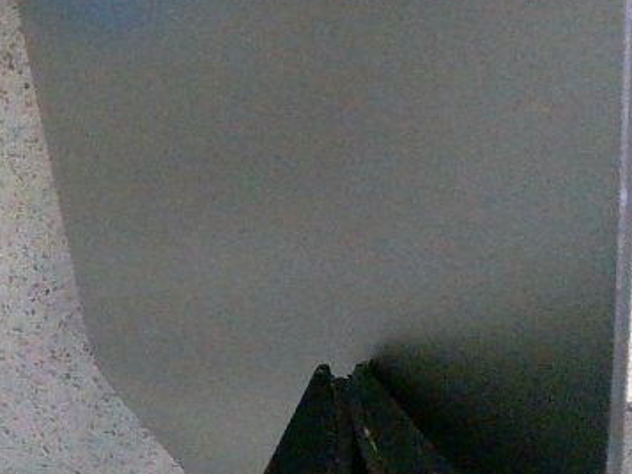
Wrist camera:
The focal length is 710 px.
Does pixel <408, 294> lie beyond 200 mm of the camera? nope
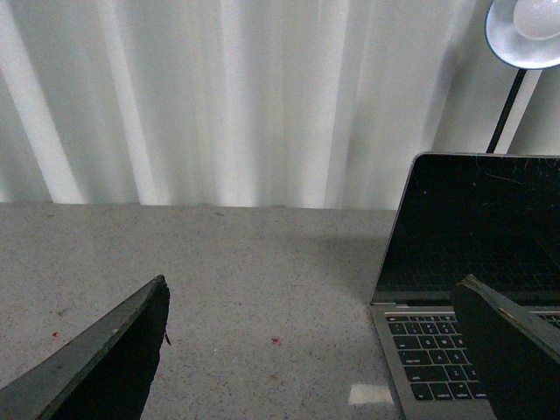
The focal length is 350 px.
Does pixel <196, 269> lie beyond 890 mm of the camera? nope
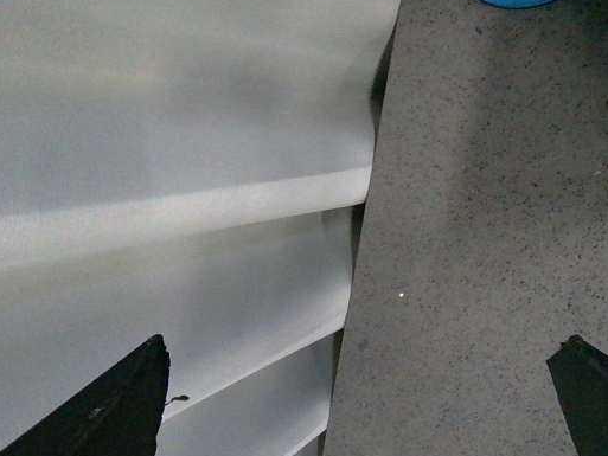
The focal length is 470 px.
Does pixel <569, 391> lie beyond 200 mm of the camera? nope
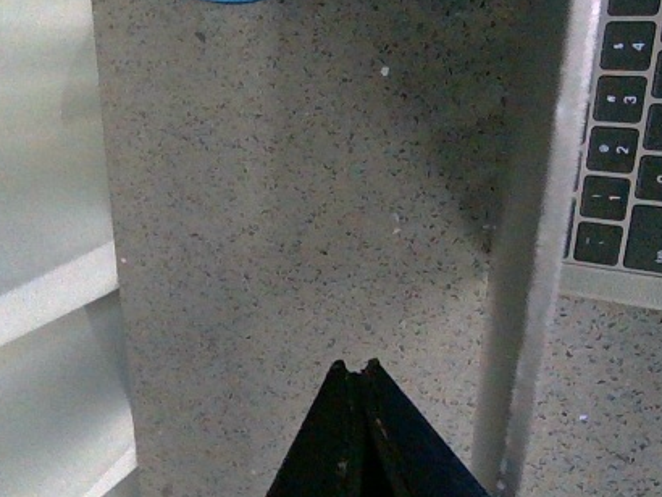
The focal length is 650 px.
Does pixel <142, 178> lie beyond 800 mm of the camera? nope
